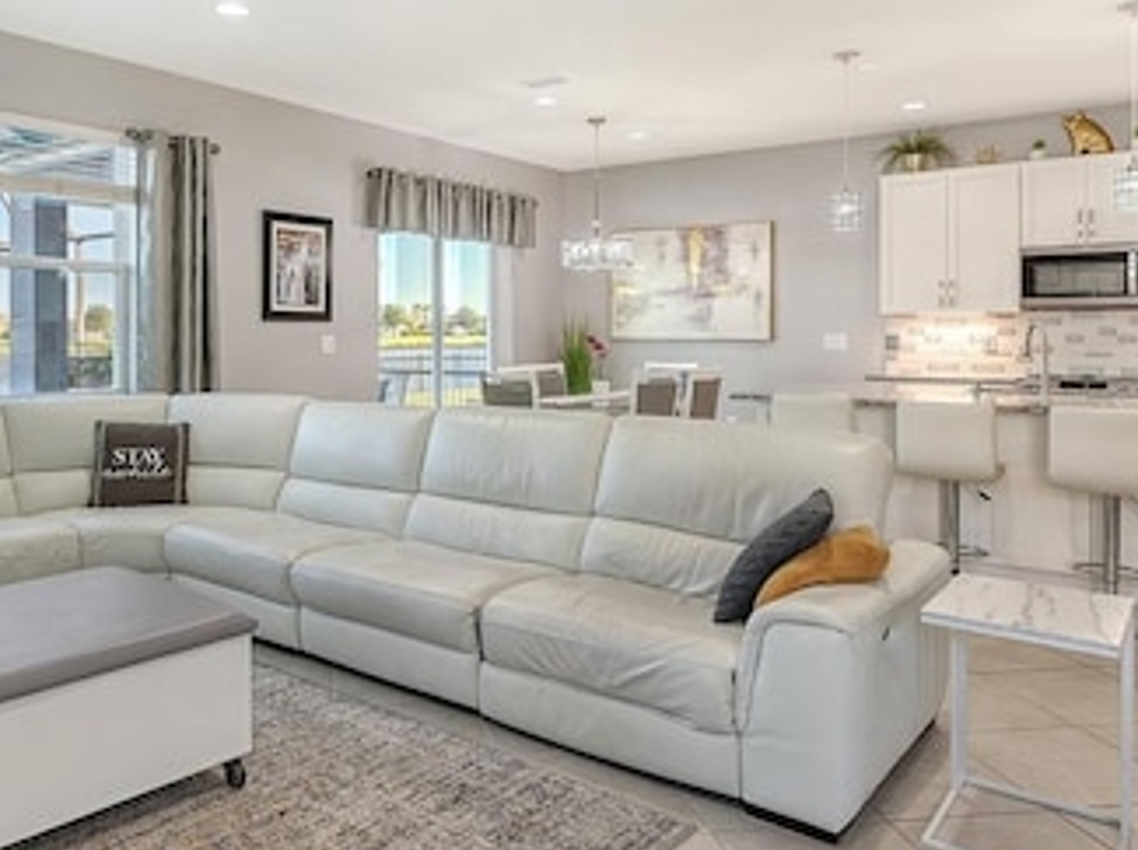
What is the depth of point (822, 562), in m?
2.62
